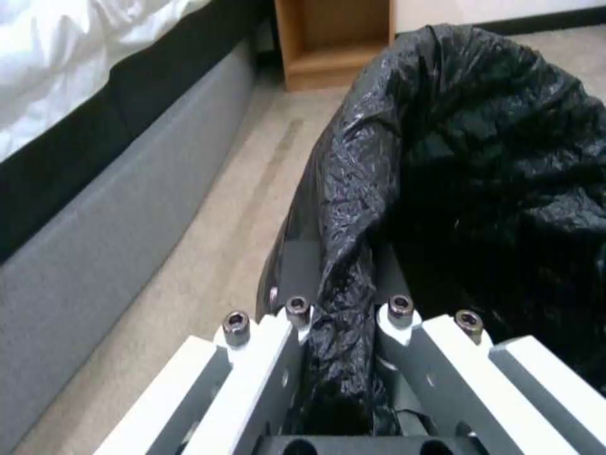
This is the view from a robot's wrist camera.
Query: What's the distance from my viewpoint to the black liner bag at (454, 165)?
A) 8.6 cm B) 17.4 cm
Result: B)
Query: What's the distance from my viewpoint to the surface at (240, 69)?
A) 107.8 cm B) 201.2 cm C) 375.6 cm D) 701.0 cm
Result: A)
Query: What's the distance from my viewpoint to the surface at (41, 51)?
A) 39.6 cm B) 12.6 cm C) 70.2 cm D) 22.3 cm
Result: A)
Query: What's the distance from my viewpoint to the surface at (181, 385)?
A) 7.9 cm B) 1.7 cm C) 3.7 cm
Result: A)
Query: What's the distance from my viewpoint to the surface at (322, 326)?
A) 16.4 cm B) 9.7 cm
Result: B)
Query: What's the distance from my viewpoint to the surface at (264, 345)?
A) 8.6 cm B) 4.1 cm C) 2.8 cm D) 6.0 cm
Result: A)
